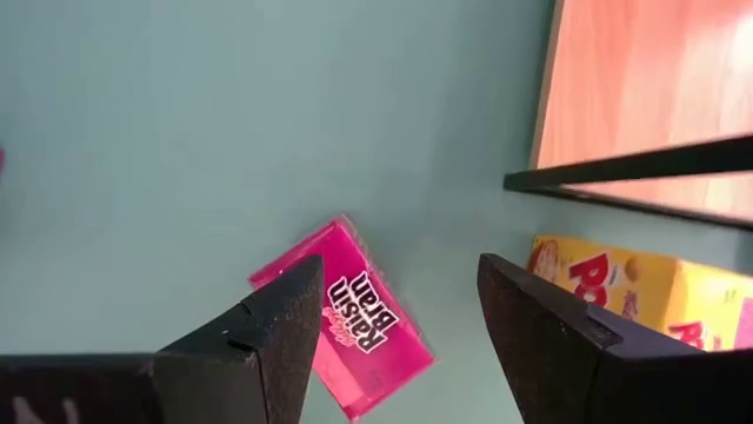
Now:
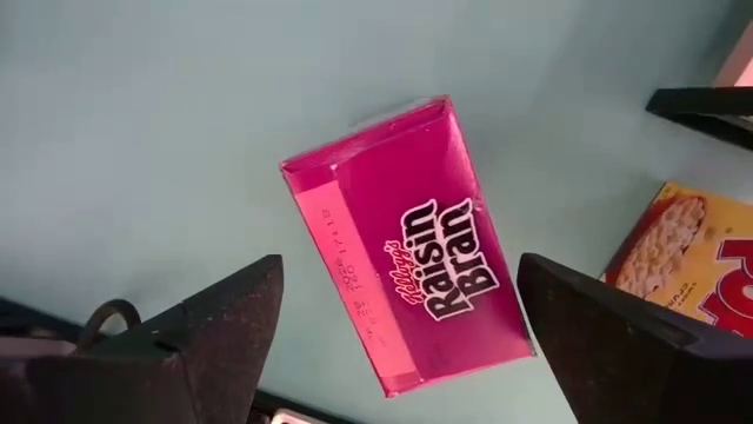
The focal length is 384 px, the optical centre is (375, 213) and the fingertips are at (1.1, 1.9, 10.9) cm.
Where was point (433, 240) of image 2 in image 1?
[350, 301]
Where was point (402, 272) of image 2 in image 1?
[337, 326]
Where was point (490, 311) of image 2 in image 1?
[397, 338]
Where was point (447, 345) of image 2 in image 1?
[378, 369]
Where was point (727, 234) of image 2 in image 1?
[571, 262]
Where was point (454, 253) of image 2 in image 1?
[365, 306]
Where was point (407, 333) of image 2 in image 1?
[351, 368]
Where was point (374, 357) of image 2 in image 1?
[335, 393]
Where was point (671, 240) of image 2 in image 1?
[546, 274]
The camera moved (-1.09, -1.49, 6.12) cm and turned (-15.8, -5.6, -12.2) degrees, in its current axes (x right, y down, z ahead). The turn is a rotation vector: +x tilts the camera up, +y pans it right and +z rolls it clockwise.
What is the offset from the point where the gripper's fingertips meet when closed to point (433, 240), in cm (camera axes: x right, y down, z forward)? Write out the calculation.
Match in image 1: (350, 301)
Lens distortion: small
Without the rotation = (350, 301) rotated by (15.8, 5.6, 12.2) degrees = (381, 191)
Shift in x = 381 − 433 = -52 px
Pixels from centre = 381 − 375 = 6 px
Depth = (focal length × move right − pixels from centre × move ahead) ÷ shift = (384 × (-1.09) − 6 × 6.12) ÷ (-52) = (-418.56 − 36.72) ÷ (-52) = -455.28 ÷ (-52) = 8.8 cm
Right of the camera = (x − centre x) × depth ÷ focal length = (433 − 375) × 8.8 ÷ 384 = 1.3 cm
Down from the camera = (y − centre y) × depth ÷ focal length = (240 − 213) × 8.8 ÷ 384 = 0.6 cm
From the fingertips = (right, down, depth) − fingertips = (1.3, 0.6, 8.8) − (1.1, 1.9, 10.9) = (0.2, -1.3, -2.1) cm
Would closing now pinch that exact spot? no
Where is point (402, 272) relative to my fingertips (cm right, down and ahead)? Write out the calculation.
Match in image 1: (337, 326)
Lens distortion: small
Without the rotation = (337, 326) rotated by (15.8, 5.6, 12.2) degrees = (364, 211)
Shift in y = 211 − 272 = -61 px
Pixels from centre = 211 − 213 = -2 px
Depth = (focal length × move down − pixels from centre × move ahead) ÷ shift = (384 × (-1.49) − (-2) × 6.12) ÷ (-61) = (-572.16 − (-12.24)) ÷ (-61) = -559.92 ÷ (-61) = 9.2 cm
Right of the camera = (x − centre x) × depth ÷ focal length = (402 − 375) × 9.2 ÷ 384 = 0.6 cm
Down from the camera = (y − centre y) × depth ÷ focal length = (272 − 213) × 9.2 ÷ 384 = 1.4 cm
From the fingertips = (right, down, depth) − fingertips = (0.6, 1.4, 9.2) − (1.1, 1.9, 10.9) = (-0.5, -0.5, -1.7) cm
Would closing now pinch that exact spot? maybe
